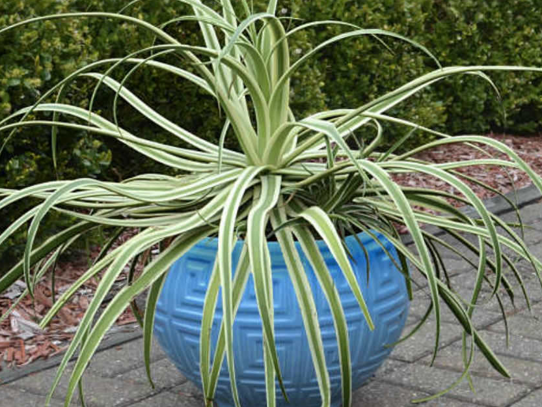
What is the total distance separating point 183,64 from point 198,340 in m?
1.90

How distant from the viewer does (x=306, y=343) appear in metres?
2.65

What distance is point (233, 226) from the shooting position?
2514 millimetres

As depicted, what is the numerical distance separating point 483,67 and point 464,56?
376 cm

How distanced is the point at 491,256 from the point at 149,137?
153cm

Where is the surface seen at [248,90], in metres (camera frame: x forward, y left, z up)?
(2.87, 0.06, 0.32)

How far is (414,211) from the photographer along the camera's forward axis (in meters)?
2.78

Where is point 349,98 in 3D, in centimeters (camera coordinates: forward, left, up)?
(540, -42, 55)

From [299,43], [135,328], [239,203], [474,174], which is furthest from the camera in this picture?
[474,174]

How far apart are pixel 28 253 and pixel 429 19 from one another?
405 centimetres

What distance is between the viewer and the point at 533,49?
634 cm

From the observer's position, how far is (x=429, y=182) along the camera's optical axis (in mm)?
5450

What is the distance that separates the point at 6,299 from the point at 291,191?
1.55 m

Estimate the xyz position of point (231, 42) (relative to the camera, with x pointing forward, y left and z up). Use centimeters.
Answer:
(227, 9, 36)

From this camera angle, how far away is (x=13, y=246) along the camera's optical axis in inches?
155

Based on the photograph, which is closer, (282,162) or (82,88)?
(282,162)

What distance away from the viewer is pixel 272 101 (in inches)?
110

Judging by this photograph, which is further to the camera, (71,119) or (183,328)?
(71,119)

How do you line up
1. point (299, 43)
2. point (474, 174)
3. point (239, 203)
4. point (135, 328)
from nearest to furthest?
point (239, 203), point (135, 328), point (299, 43), point (474, 174)

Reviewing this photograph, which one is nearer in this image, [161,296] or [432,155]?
[161,296]

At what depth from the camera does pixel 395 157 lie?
289cm

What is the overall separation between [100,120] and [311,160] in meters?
2.54

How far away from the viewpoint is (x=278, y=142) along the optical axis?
9.12 ft
